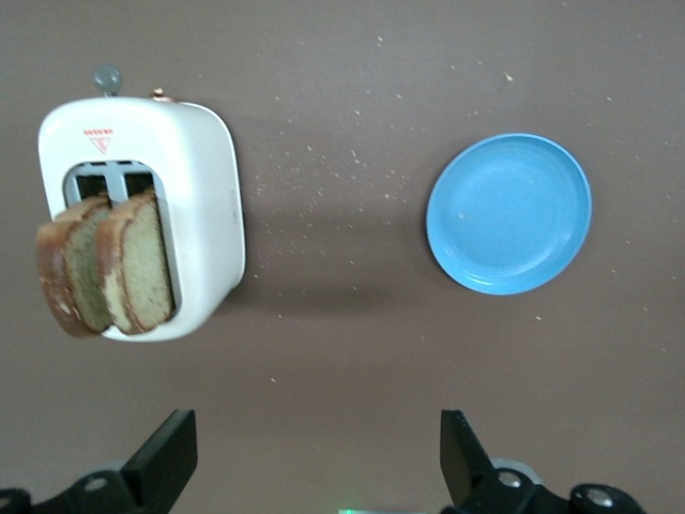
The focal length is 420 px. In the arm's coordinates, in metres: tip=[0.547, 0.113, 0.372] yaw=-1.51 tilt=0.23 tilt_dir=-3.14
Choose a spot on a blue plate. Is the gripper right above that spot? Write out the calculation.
Blue plate: pixel (510, 203)
Where the gripper would land: (341, 215)
Error right in the image ≈ 0.209 m
Error up in the image ≈ 0.012 m
Image right, in the arm's axes = (cos(yaw), sin(yaw)) = (cos(-1.51), sin(-1.51)) = (0.061, -0.998)
Image up, in the arm's axes = (-sin(yaw), cos(yaw)) = (0.998, 0.061)
Move = error right · image right + error up · image up = 0.209 · (0.061, -0.998) + 0.012 · (0.998, 0.061) = (0.025, -0.208) m
Goal = tip + move = (0.547, 0.113) + (0.025, -0.208) = (0.572, -0.095) m
Length of the move = √(0.025² + (-0.208)²) = 0.209 m
Lined up (within 0.02 m)? 0.209 ≥ 0.02, so no
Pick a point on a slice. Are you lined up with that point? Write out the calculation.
Slice: pixel (65, 257)
Where the gripper would land: (341, 215)
Error right in the image ≈ -0.195 m
Error up in the image ≈ 0.023 m, ignoring height (the point only appears below the landing spot because of the viewpoint)
Image right, in the arm's axes = (cos(yaw), sin(yaw)) = (cos(-1.51), sin(-1.51)) = (0.061, -0.998)
Image up, in the arm's axes = (-sin(yaw), cos(yaw)) = (0.998, 0.061)
Move = error right · image right + error up · image up = -0.195 · (0.061, -0.998) + 0.023 · (0.998, 0.061) = (0.011, 0.196) m
Goal = tip + move = (0.547, 0.113) + (0.011, 0.196) = (0.558, 0.309) m
Length of the move = √(0.011² + 0.196²) = 0.196 m
Lined up (within 0.02 m)? 0.196 ≥ 0.02, so no
